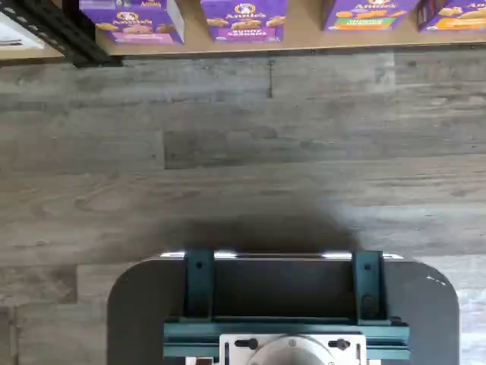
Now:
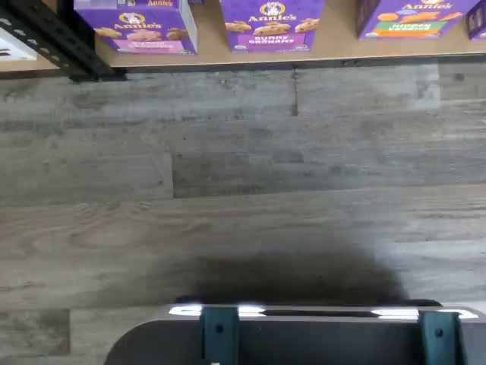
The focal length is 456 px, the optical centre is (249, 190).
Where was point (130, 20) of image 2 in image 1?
[126, 18]
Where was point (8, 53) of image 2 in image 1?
[21, 43]
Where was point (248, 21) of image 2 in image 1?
[226, 18]
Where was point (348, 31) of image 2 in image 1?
[314, 25]
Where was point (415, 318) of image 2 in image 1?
[350, 257]
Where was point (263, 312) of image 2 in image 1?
[235, 256]
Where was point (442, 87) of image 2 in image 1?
[397, 73]
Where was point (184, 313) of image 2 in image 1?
[172, 256]
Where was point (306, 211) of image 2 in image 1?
[279, 181]
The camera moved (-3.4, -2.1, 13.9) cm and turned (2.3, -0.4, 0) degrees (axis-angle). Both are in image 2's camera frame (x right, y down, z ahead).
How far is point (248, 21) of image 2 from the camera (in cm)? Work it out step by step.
Same point in image 1: (226, 18)
Lens distortion: small
Without the rotation = (226, 18) rotated by (-2.3, 0.4, 0) degrees = (229, 39)
Parallax in x = 229 − 248 = -19 px
Pixels from centre = 229 − 249 = -20 px
Depth = (focal length × move right − pixels from centre × move ahead) / parallax = (456 × (-3.4) − (-20) × 13.9) / (-19) = (-1550.4 − (-278)) / (-19) = -1272.4 / (-19) = 67.0 cm
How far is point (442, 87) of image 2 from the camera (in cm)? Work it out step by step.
Same point in image 1: (397, 73)
Lens distortion: small
Without the rotation = (397, 73) rotated by (-2.3, 0.4, 0) degrees = (399, 92)
Parallax in x = 399 − 442 = -43 px
Pixels from centre = 399 − 249 = 150 px
Depth = (focal length × move right − pixels from centre × move ahead) / parallax = (456 × (-3.4) − 150 × 13.9) / (-43) = (-1550.4 − 2085) / (-43) = -3635.4 / (-43) = 84.5 cm
